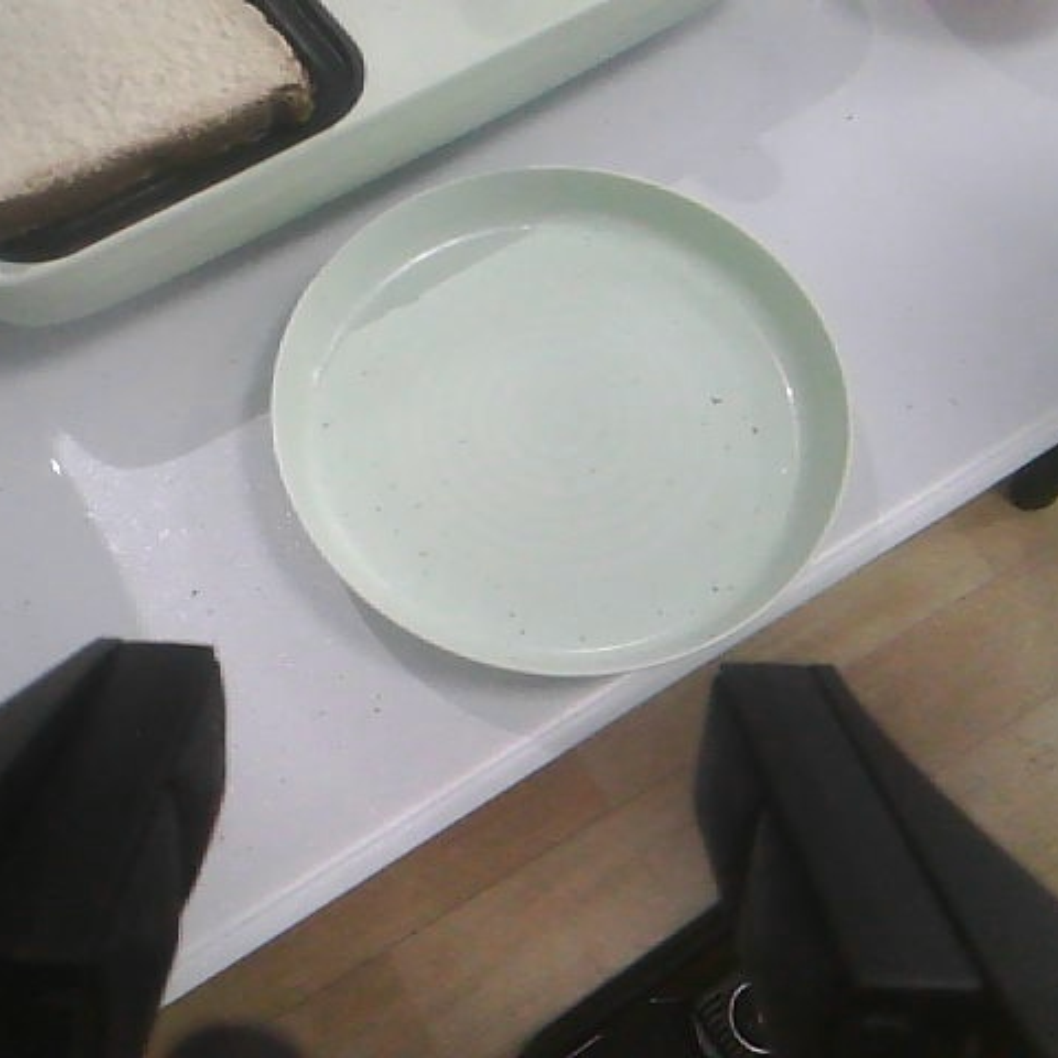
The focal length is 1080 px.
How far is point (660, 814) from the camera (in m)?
1.072
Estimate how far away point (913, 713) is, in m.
1.145
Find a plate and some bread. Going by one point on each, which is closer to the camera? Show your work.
Plate: pixel (563, 406), depth ≈ 36.2 cm
Bread: pixel (58, 100), depth ≈ 32.7 cm
Comparison: 32.7 < 36.2
Closer: bread
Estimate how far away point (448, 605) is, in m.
0.330
